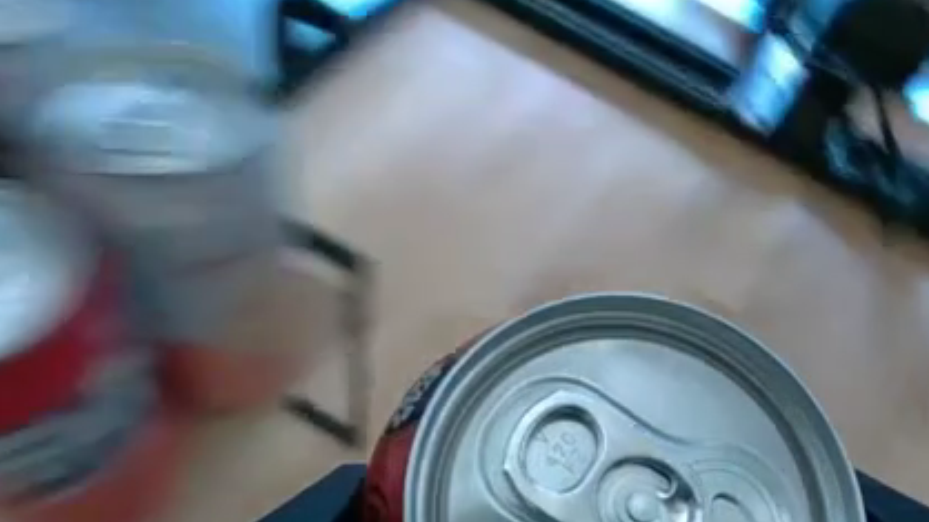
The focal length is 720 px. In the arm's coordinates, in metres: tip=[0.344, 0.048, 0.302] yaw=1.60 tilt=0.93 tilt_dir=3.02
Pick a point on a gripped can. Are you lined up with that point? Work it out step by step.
Gripped can: pixel (612, 503)
Going straight down, the gripper lands at: (564, 495)
Offset right in the image ≈ -0.001 m
Offset up in the image ≈ -0.011 m
Image right, in the arm's axes = (cos(yaw), sin(yaw)) = (cos(1.60), sin(1.60)) = (-0.029, 1.000)
Image up, in the arm's axes = (-sin(yaw), cos(yaw)) = (-1.000, -0.029)
Move = offset right × image right + offset up × image up = -0.001 × (-0.029, 1.000) + (-0.011) × (-1.000, -0.029) = (0.011, -0.001) m
Target = tip + move = (0.344, 0.048) + (0.011, -0.001) = (0.355, 0.047) m
Distance to move = √(0.011² + (-0.001)²) = 0.011 m
Lined up (within 0.02 m)? 0.011 < 0.02, so yes
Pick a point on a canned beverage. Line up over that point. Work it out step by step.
Canned beverage: pixel (152, 127)
Going straight down, the gripper lands at: (564, 495)
Offset right in the image ≈ -0.094 m
Offset up in the image ≈ 0.111 m
Image right, in the arm's axes = (cos(yaw), sin(yaw)) = (cos(1.60), sin(1.60)) = (-0.029, 1.000)
Image up, in the arm's axes = (-sin(yaw), cos(yaw)) = (-1.000, -0.029)
Move = offset right × image right + offset up × image up = -0.094 × (-0.029, 1.000) + 0.111 × (-1.000, -0.029) = (-0.108, -0.097) m
Target = tip + move = (0.344, 0.048) + (-0.108, -0.097) = (0.236, -0.049) m
Distance to move = √((-0.108)² + (-0.097)²) = 0.145 m
Already lined up (within 0.02 m)? 0.145 ≥ 0.02, so no
